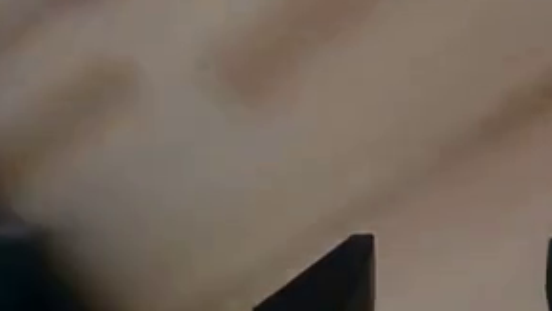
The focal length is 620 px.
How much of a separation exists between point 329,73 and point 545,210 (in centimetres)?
10.9

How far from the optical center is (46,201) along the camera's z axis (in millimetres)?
321

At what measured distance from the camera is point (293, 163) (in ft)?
0.910

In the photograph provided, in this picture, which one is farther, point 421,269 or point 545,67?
point 421,269

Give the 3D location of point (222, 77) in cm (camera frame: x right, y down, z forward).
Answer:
(-2.2, -3.4, 28.0)

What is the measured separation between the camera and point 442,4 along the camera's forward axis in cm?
24.3

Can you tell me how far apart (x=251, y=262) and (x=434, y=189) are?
0.302ft

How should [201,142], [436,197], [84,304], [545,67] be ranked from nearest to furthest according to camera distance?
[545,67] < [436,197] < [201,142] < [84,304]

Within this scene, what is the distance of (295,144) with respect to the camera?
0.903ft

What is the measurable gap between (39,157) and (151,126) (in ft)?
0.194

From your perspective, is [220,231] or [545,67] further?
[220,231]

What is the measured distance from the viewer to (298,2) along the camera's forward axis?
0.262 m

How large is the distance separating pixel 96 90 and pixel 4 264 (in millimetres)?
91

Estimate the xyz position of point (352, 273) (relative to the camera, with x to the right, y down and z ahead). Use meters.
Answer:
(0.011, 0.016, 0.085)

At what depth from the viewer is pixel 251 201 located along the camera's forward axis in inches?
11.32

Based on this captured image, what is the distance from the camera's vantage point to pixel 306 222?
281 mm

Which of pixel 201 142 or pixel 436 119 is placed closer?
pixel 436 119

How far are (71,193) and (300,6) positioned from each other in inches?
5.57

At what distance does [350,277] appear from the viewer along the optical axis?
0.084 meters

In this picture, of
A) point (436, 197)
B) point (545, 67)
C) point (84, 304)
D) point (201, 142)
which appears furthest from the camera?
point (84, 304)

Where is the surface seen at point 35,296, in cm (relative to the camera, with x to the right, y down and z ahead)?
(-10.9, 6.6, 31.7)

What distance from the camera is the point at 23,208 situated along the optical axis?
326 mm

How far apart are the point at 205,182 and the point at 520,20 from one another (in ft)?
0.509
